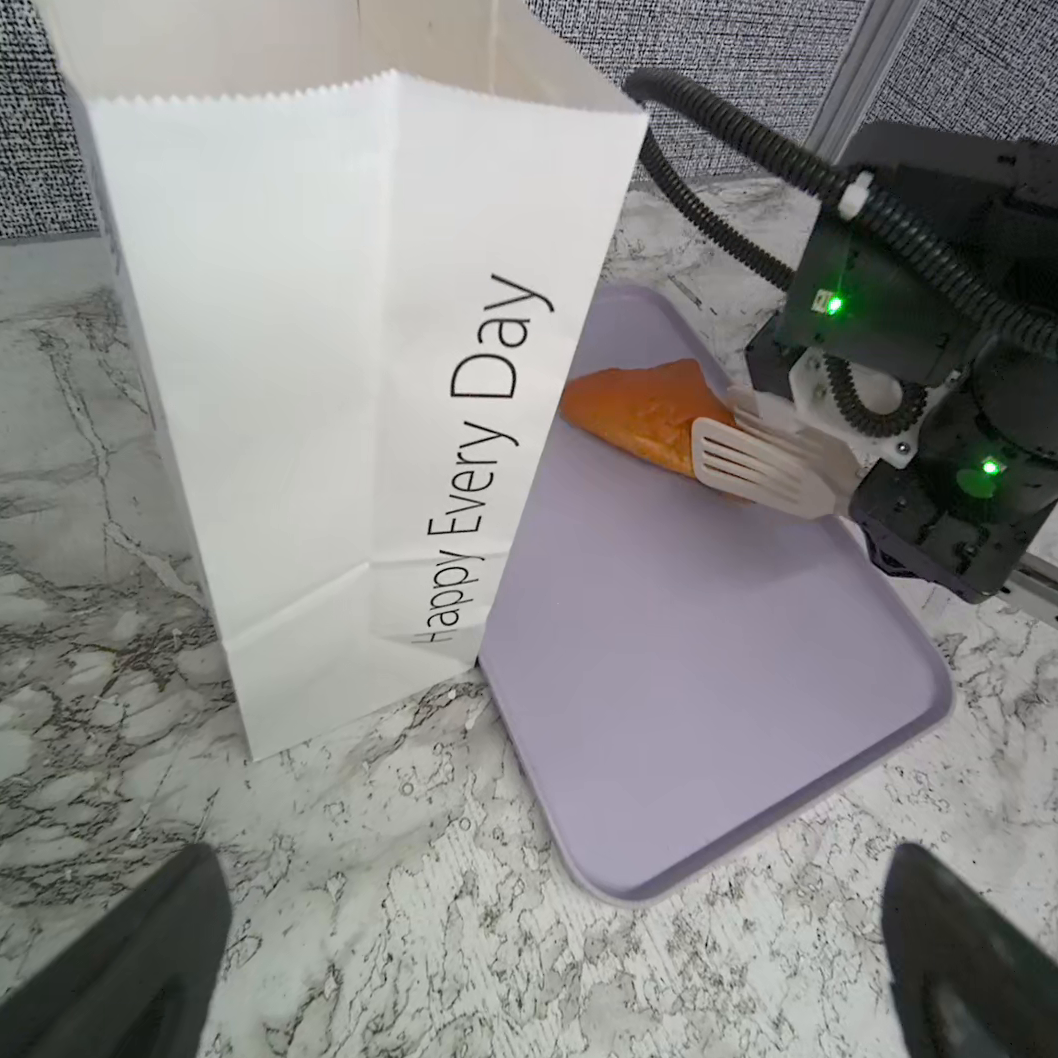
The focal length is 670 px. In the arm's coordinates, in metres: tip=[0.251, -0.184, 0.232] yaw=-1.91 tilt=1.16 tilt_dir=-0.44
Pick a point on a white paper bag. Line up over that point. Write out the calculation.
White paper bag: pixel (362, 152)
Where the gripper would land: (413, 1016)
Offset right in the picture ≈ -0.043 m
Offset up in the picture ≈ 0.111 m
Picture right, in the arm's axes = (cos(yaw), sin(yaw)) = (cos(-1.91), sin(-1.91)) = (-0.333, -0.943)
Picture up, in the arm's axes = (-sin(yaw), cos(yaw)) = (0.943, -0.333)
Move = offset right · picture right + offset up · picture up = -0.043 · (-0.333, -0.943) + 0.111 · (0.943, -0.333) = (0.119, 0.004) m
New position = tip + move = (0.251, -0.184) + (0.119, 0.004) = (0.370, -0.180) m
Distance to move = √(0.119² + 0.004²) = 0.119 m
Lined up before the move (within 0.02 m)? 0.119 ≥ 0.02, so no
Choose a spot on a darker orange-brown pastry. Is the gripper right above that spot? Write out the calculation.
Darker orange-brown pastry: pixel (642, 406)
Where the gripper would land: (413, 1016)
Offset right in the picture ≈ 0.110 m
Offset up in the picture ≈ 0.302 m
Picture right, in the arm's axes = (cos(yaw), sin(yaw)) = (cos(-1.91), sin(-1.91)) = (-0.333, -0.943)
Picture up, in the arm's axes = (-sin(yaw), cos(yaw)) = (0.943, -0.333)
Move = offset right · picture right + offset up · picture up = 0.110 · (-0.333, -0.943) + 0.302 · (0.943, -0.333) = (0.248, -0.204) m
New position = tip + move = (0.251, -0.184) + (0.248, -0.204) = (0.499, -0.388) m
Distance to move = √(0.248² + (-0.204)²) = 0.321 m
Lined up (within 0.02 m)? 0.321 ≥ 0.02, so no
